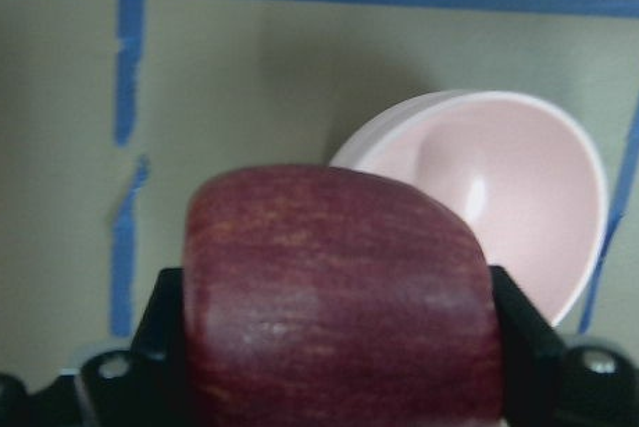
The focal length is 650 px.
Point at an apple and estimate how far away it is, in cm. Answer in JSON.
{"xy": [343, 327], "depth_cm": 11.9}
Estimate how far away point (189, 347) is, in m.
0.122
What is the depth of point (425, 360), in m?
0.121
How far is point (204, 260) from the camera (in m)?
0.129
